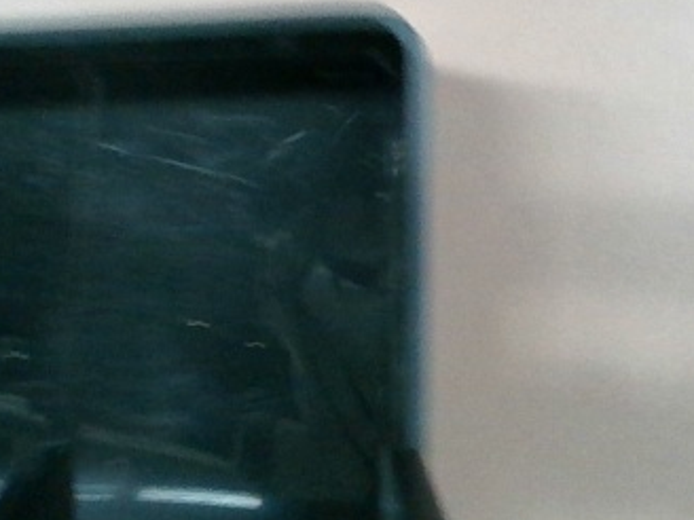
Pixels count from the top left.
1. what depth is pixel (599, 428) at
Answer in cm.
Approximately 31.0 centimetres.
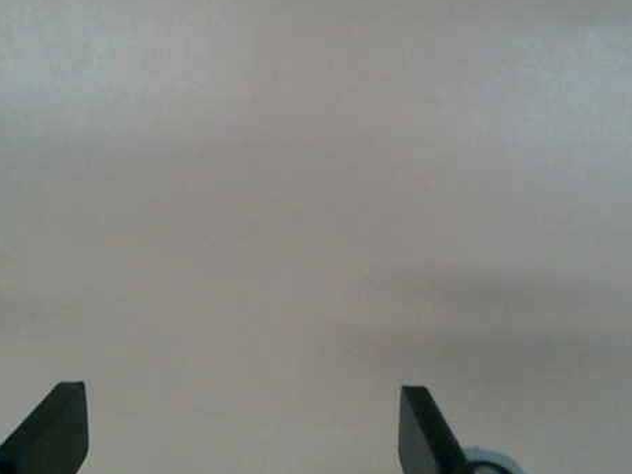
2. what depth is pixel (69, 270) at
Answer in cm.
Approximately 59.3 centimetres.
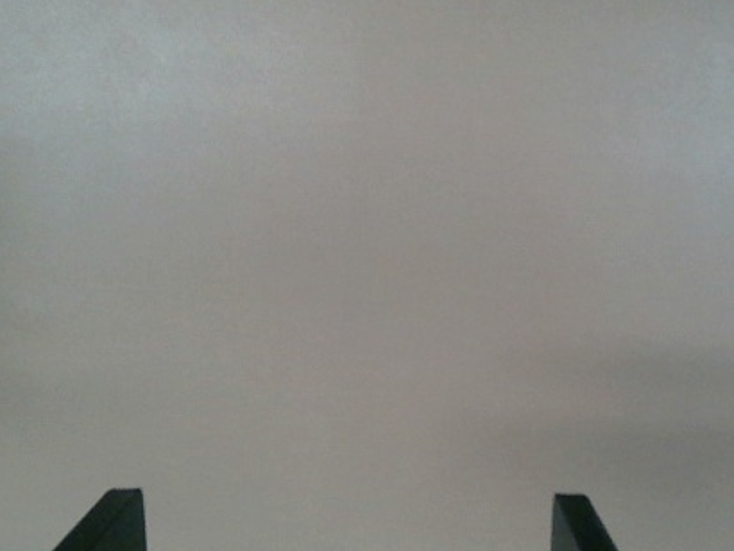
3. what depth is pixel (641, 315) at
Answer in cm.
Approximately 58.9 centimetres.
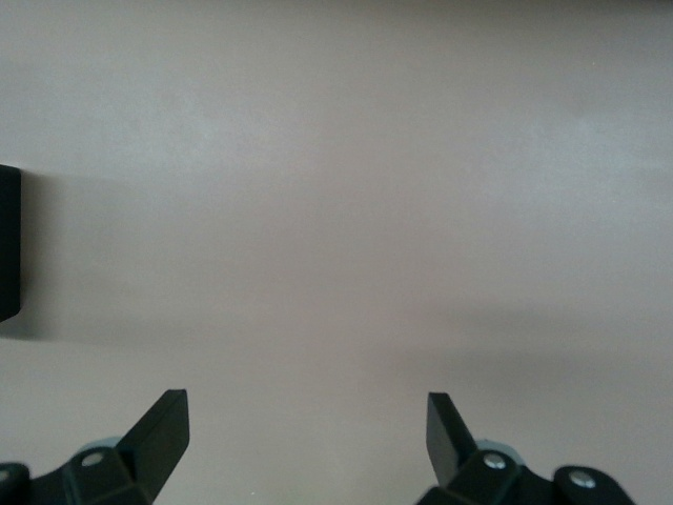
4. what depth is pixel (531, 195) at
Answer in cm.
Approximately 57.8 centimetres.
